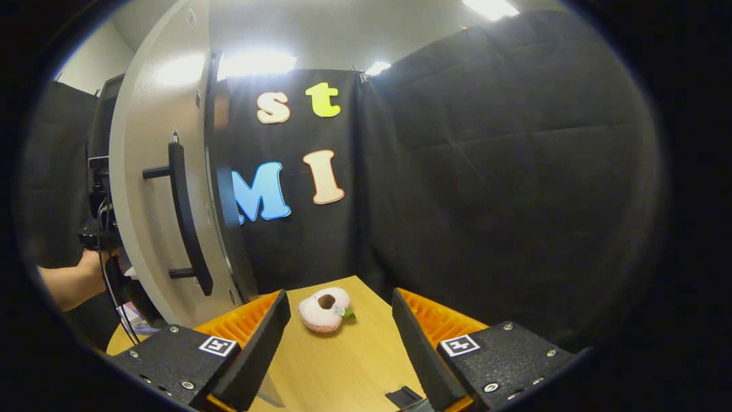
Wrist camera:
Weighing pixel column 353, row 208 against pixel column 262, row 267 for camera distance, the nearer is pixel column 262, row 267.
By my estimate, the pale cabinet door at column 159, row 171 is 9.6cm from the camera.
When pixel column 182, row 102 and the small pink plush toy at column 326, row 309 are compared by camera distance, the farther is the small pink plush toy at column 326, row 309.
The depth at pixel column 252, row 92 is 94.5cm.
The depth of pixel column 356, row 101 is 120.6cm.
